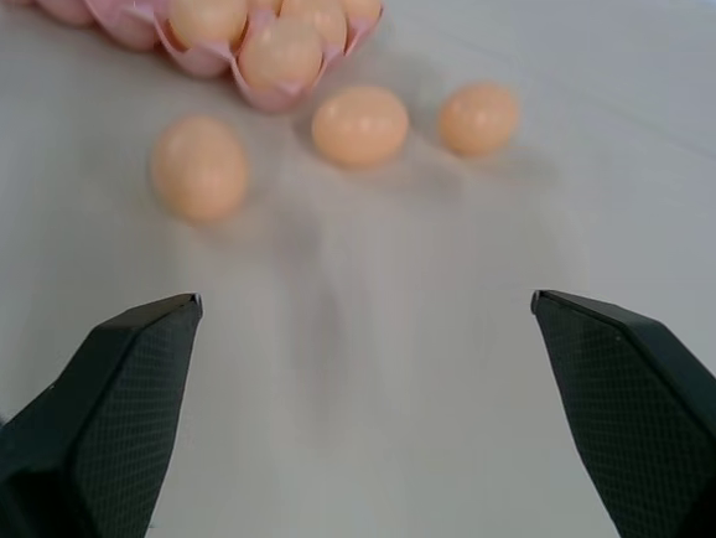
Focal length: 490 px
Camera distance of the surface at x=662, y=491?
Answer:
6.5cm
State how much farther from the camera the surface at x=216, y=56 is than the surface at x=575, y=401.
Answer:
15.7cm
The surface at x=352, y=177 vs the surface at x=216, y=185: is the first one nearer the camera?
Answer:
no
How far from the camera would you say the surface at x=328, y=465 is?
Answer:
15.2cm
How far back from the lens is the surface at x=325, y=109?
Answer:
23.0cm
Could you tell me how far apart the surface at x=575, y=401 and the surface at x=662, y=491 really are?
Answer:
2.3cm
What's the 3D distance the surface at x=328, y=465 to the surface at x=325, y=109?
Answer:
15.7cm
